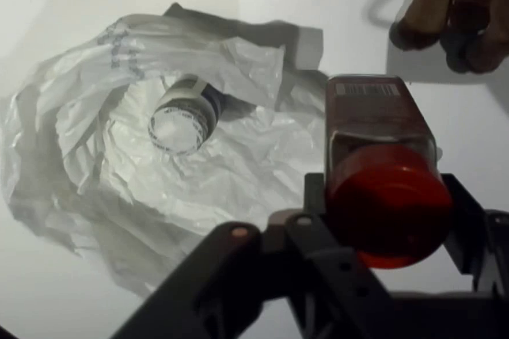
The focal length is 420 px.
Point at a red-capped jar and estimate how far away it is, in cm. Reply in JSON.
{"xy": [390, 203], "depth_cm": 14.5}
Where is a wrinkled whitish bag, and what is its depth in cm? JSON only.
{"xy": [126, 201], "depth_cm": 43.5}
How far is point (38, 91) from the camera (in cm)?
32.2
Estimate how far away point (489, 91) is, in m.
0.357
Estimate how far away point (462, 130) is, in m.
0.377
